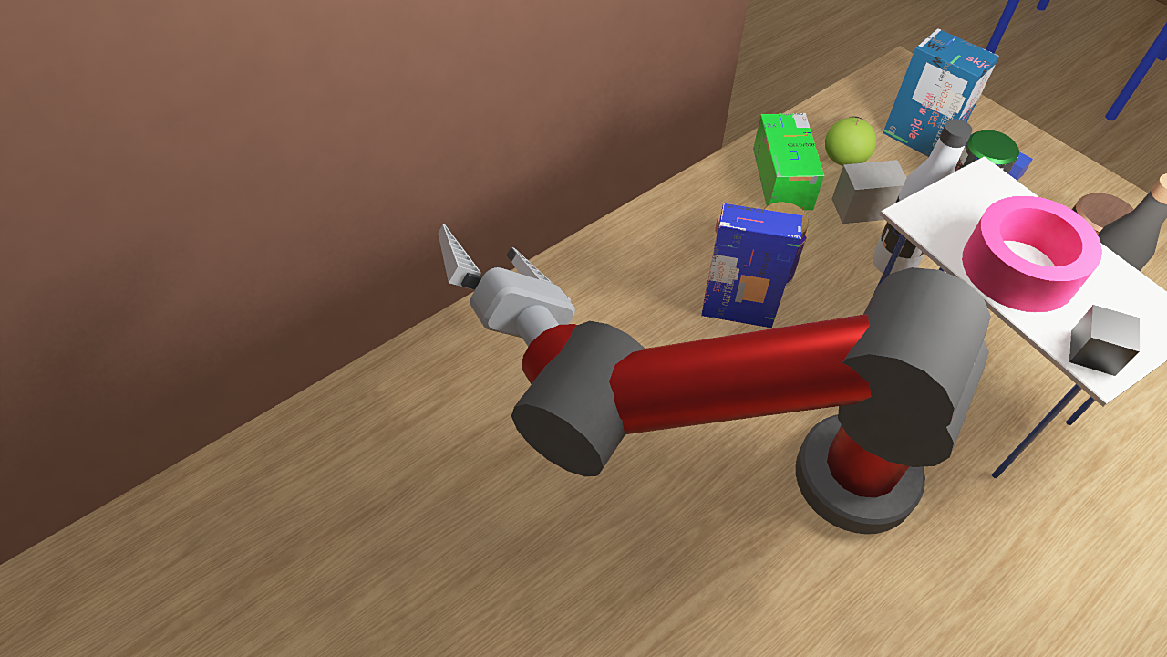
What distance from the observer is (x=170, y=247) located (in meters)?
1.149

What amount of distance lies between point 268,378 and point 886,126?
1134 millimetres

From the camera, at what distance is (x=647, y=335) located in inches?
40.39

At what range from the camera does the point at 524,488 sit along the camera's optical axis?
2.958 feet

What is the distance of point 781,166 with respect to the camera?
1.112 meters

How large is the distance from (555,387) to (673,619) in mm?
281

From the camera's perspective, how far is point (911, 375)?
659mm

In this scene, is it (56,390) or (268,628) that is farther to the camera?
(56,390)

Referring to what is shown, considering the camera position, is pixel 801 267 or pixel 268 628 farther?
pixel 801 267

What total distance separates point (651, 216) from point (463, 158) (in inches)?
16.74

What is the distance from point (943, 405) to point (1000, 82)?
2.092 meters

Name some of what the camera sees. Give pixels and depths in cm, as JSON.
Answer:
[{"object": "block", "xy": [1105, 339], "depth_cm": 71.1}]

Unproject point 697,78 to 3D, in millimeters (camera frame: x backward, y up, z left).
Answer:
(-1693, 527, -239)

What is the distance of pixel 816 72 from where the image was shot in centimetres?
239.2

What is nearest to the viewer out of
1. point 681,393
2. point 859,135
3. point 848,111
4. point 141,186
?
point 681,393

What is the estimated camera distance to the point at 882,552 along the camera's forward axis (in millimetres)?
859

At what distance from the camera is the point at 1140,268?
0.932 meters

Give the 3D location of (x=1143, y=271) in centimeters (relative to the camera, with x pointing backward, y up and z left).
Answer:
(-109.0, 7.7, -75.9)
